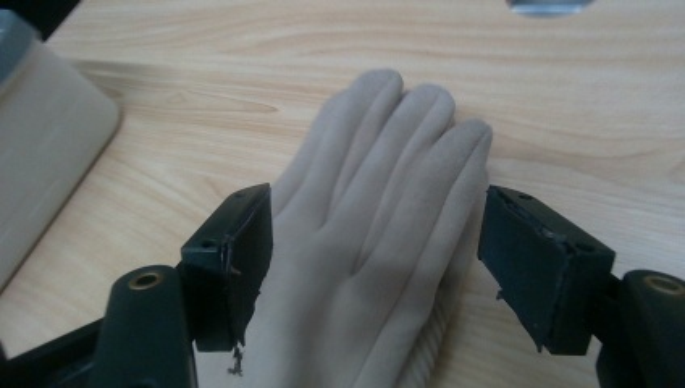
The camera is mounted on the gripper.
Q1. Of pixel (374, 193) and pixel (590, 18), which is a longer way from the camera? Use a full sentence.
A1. Comparing pixel (374, 193) with pixel (590, 18), the object at greater depth is pixel (590, 18).

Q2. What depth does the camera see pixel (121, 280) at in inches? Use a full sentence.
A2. The camera is separated from pixel (121, 280) by 2.6 inches.

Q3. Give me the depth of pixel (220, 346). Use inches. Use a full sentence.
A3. Looking through the camera, pixel (220, 346) is about 2.9 inches away.

